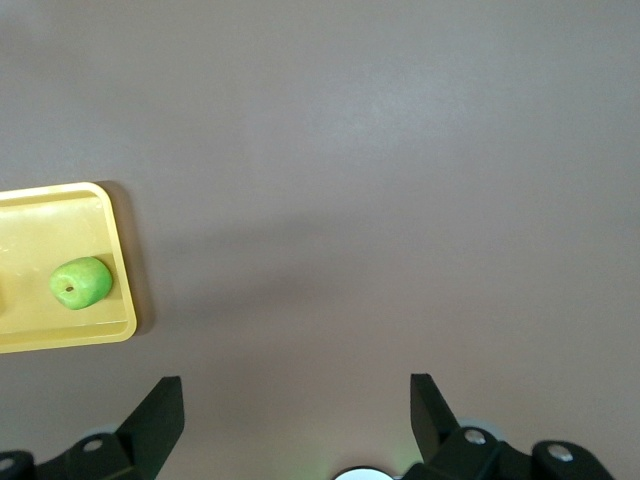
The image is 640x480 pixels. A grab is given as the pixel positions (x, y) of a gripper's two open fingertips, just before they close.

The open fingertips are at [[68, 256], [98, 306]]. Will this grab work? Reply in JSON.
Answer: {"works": true}

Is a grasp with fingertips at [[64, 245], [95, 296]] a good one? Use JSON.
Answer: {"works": false, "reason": "finger_hits_object"}

